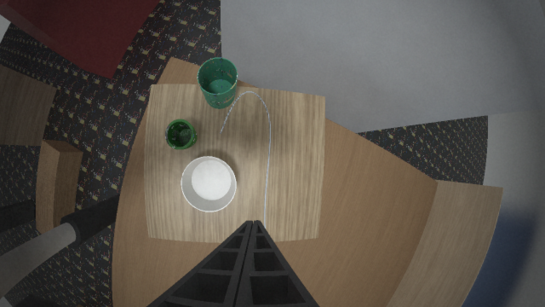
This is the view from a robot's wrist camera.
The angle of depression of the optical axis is 78°.
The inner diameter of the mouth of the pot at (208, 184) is 10.0 cm.
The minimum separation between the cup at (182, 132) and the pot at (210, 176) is 2.6 cm.
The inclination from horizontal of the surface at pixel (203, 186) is 0°.
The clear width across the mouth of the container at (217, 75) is 6.5 cm.
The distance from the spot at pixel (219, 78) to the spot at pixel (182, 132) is 13.8 cm.
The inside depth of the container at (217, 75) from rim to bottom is 10.1 cm.
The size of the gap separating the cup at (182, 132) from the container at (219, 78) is 5.5 cm.
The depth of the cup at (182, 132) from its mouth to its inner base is 6.6 cm.
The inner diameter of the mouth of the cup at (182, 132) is 4.6 cm.
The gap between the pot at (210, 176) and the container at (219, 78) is 10.0 cm.
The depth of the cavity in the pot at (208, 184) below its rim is 5.5 cm.
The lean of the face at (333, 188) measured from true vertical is 90°.
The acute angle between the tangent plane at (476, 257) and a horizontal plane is 90°.
